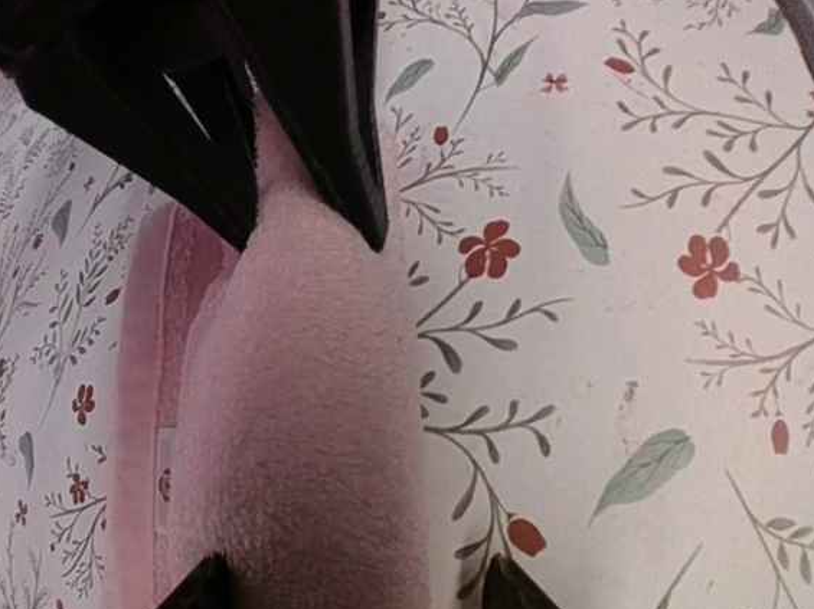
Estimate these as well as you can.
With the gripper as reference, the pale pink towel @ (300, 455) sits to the left.
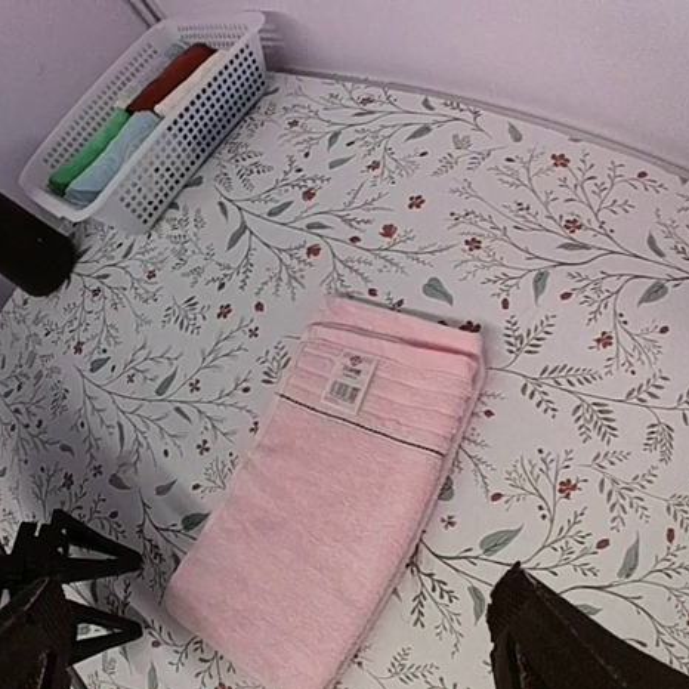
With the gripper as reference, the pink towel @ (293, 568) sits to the right.
